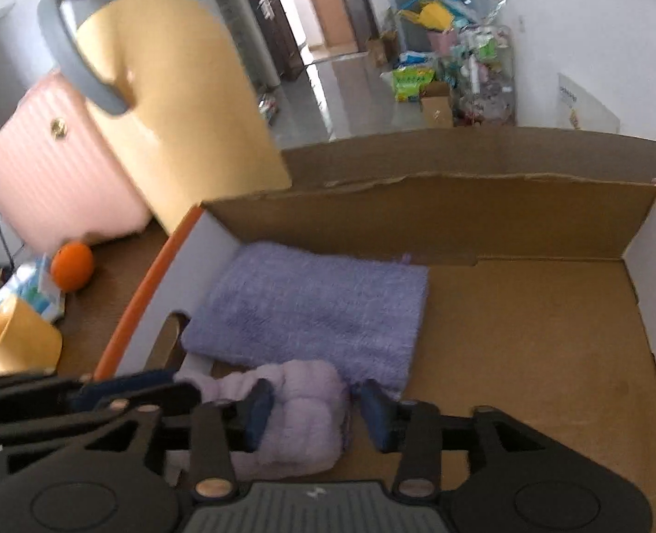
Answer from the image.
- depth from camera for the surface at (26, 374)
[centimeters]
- 11.3 cm
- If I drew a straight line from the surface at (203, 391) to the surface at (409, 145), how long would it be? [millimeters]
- 320 mm
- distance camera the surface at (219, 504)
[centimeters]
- 4.7 cm
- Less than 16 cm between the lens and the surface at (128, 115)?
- no
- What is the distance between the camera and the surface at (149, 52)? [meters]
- 0.188 m
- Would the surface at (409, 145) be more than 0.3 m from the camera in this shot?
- yes
